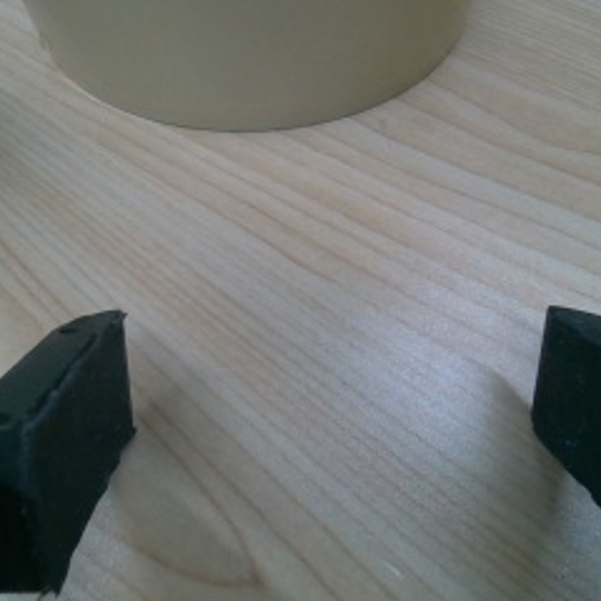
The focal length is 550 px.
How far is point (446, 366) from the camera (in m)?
0.109
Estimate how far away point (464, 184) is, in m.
0.132
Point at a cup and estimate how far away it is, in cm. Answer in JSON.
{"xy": [236, 66], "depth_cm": 12.2}
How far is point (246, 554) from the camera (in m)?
0.092
